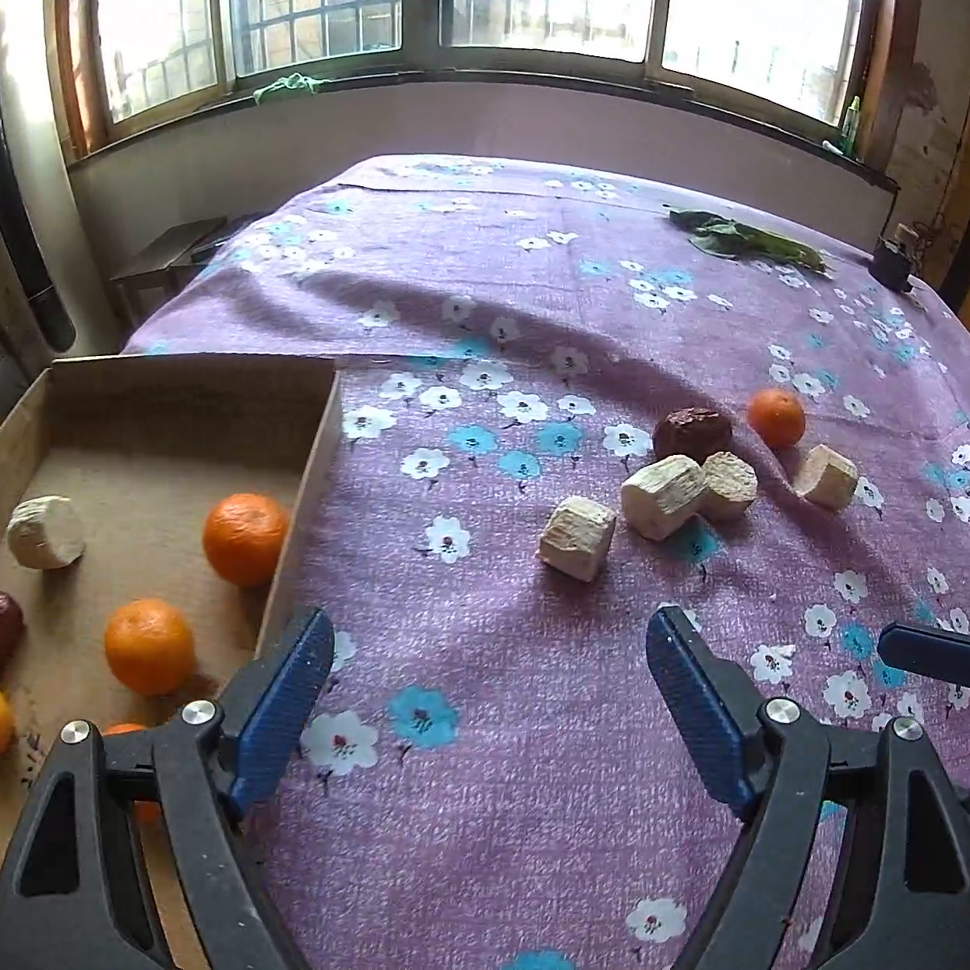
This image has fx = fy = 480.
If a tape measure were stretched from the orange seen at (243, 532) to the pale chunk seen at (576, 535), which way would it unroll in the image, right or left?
right
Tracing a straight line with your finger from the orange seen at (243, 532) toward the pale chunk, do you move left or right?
right
